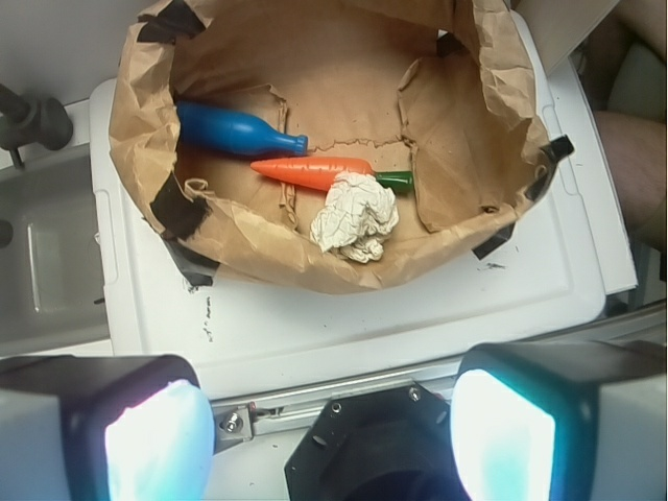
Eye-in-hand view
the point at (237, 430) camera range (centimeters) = 26
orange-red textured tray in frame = no
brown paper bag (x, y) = (145, 125)
